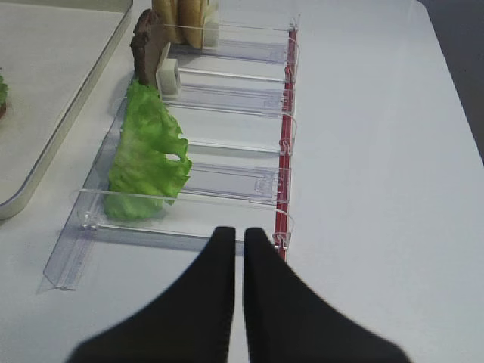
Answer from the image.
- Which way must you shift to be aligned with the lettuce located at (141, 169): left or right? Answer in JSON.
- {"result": "left"}
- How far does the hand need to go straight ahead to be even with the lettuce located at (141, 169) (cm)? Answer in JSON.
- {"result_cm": 18}
